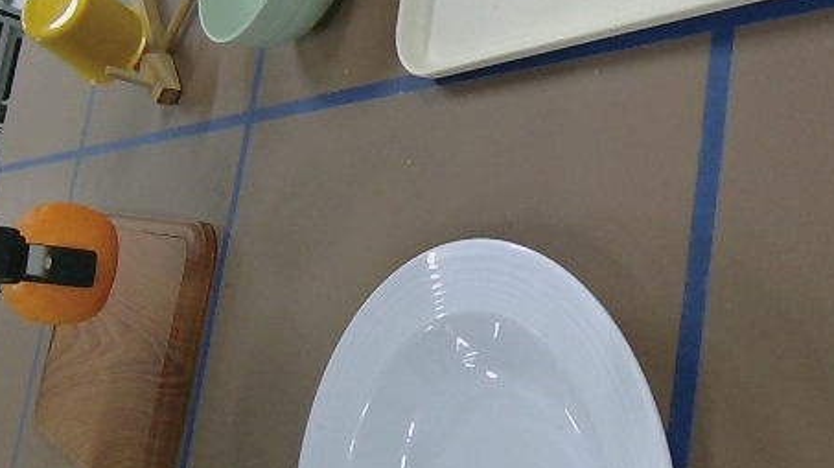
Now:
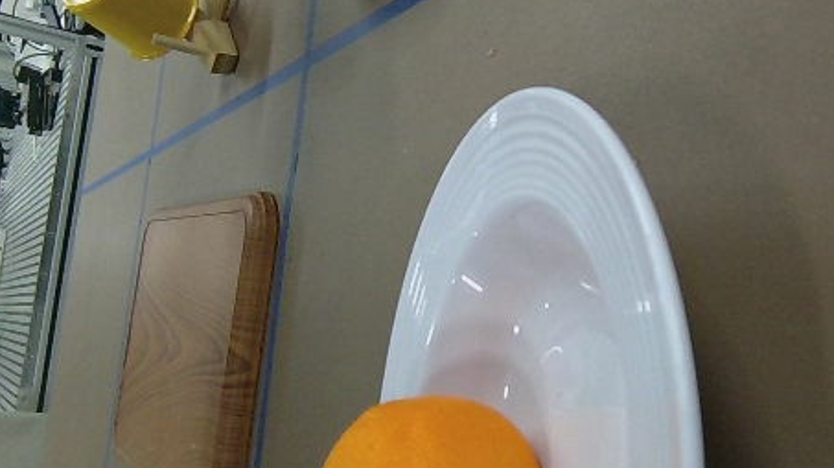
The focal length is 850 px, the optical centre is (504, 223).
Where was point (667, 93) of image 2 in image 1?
[529, 231]
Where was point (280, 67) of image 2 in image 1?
[224, 114]
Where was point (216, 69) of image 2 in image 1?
[160, 100]
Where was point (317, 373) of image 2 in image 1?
[247, 384]
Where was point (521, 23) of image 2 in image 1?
[434, 147]
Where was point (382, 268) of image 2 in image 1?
[309, 309]
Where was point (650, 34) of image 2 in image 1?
[522, 186]
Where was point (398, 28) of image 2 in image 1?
[335, 117]
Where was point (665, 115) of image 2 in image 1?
[526, 246]
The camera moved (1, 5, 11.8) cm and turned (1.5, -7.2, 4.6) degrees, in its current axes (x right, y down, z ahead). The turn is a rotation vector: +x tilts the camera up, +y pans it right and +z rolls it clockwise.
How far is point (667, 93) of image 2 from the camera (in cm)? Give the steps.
In image 1: (529, 231)
Lens distortion: small
Corrected for the turn = (529, 231) rotated by (-1.5, 7.2, -4.6) degrees = (638, 247)
Parallax in y = 247 - 93 = 154 px
Pixels from centre = 247 - 223 = 24 px
Depth = (focal length * move down - pixels from centre * move ahead) / parallax = (850 * 5 - 24 * 11.8) / 154 = (4250 - 283.2) / 154 = 3966.8 / 154 = 25.8 cm
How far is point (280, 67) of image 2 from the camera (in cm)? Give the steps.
In image 1: (224, 114)
Lens distortion: small
Corrected for the turn = (224, 114) rotated by (-1.5, 7.2, -4.6) degrees = (332, 158)
Parallax in y = 158 - 67 = 91 px
Pixels from centre = 158 - 223 = -65 px
Depth = (focal length * move down - pixels from centre * move ahead) / parallax = (850 * 5 - (-65) * 11.8) / 91 = (4250 - (-767)) / 91 = 5017 / 91 = 55.1 cm
